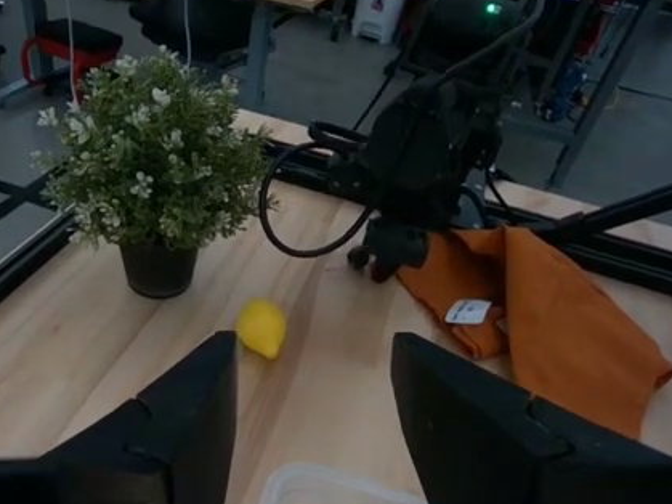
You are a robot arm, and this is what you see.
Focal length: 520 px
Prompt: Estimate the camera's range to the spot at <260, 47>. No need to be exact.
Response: 247 centimetres

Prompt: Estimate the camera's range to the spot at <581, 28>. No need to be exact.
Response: 334 centimetres

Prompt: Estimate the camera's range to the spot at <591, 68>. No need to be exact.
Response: 347 centimetres

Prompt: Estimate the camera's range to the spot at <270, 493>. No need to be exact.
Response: 30 centimetres

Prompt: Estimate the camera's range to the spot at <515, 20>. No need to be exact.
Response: 43 centimetres

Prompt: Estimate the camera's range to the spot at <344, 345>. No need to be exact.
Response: 50 centimetres

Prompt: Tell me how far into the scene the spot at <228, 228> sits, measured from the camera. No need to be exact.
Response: 41 centimetres

